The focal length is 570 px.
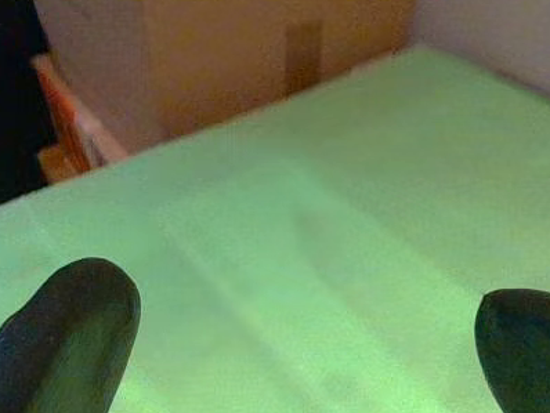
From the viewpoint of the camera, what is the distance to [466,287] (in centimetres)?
34.7

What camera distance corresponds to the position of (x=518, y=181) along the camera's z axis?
0.433 m

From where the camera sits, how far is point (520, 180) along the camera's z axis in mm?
435

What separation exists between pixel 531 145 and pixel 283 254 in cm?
24.7

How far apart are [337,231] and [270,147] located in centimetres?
11.5

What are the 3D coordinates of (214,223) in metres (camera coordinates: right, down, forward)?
(-0.042, 0.013, 0.393)

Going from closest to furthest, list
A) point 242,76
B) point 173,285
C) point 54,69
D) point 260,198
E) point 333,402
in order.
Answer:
point 333,402, point 173,285, point 260,198, point 242,76, point 54,69

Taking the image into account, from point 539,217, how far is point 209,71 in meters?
0.299

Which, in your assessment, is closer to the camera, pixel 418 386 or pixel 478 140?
pixel 418 386

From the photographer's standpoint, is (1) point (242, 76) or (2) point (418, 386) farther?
(1) point (242, 76)

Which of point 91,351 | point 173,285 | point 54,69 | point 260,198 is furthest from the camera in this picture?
point 54,69

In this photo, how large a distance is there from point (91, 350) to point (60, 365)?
0.035 feet

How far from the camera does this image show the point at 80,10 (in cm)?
55.8

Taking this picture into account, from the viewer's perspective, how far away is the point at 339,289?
34.5 cm

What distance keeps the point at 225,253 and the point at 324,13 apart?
0.292m

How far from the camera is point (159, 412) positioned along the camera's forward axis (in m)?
0.276

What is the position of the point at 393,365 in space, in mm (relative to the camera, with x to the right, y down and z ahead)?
(65, 88, 301)

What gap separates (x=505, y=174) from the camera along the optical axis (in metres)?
0.441

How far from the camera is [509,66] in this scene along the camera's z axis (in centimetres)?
56.8

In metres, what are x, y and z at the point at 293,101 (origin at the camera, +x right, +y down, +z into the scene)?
(0.018, -0.097, 0.530)

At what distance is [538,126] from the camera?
49.8cm

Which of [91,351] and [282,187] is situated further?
[282,187]

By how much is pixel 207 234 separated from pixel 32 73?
546 millimetres
